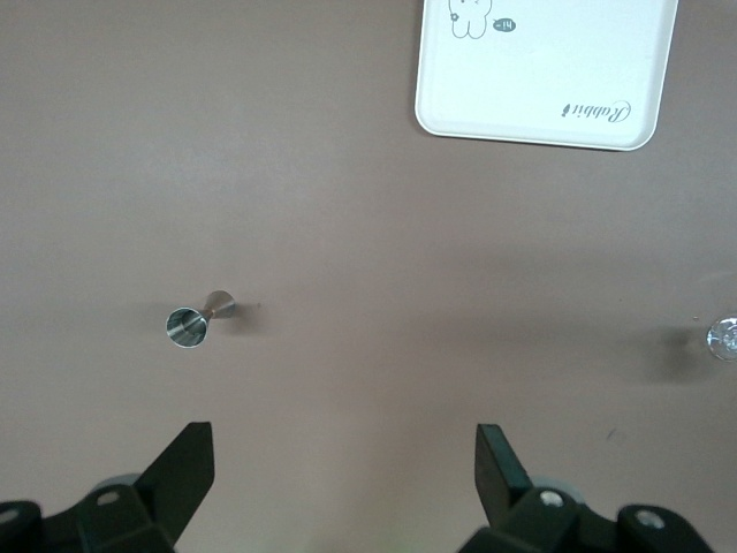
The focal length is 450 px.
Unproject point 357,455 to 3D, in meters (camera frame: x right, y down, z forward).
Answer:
(-0.021, 0.256, 0.655)

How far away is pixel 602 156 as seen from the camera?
58.0cm

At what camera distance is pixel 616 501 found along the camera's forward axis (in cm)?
66.2

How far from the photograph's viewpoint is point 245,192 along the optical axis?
23.36 inches

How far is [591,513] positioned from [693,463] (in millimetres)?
719

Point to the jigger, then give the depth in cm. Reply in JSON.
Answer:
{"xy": [192, 324], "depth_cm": 52.3}

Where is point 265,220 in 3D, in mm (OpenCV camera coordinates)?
(-143, -82, 599)

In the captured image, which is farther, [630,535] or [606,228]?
[606,228]

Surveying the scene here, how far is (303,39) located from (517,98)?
0.282 m

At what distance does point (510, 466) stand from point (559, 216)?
0.536 meters

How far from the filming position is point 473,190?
590 mm

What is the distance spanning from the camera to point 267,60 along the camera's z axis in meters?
0.565

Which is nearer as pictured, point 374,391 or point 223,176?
point 223,176

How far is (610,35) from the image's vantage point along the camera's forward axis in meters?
0.554

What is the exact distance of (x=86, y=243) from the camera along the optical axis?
60.7 centimetres

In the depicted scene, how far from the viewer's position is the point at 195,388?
25.21 inches

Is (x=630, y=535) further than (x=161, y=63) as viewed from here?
No

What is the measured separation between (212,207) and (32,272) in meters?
0.272
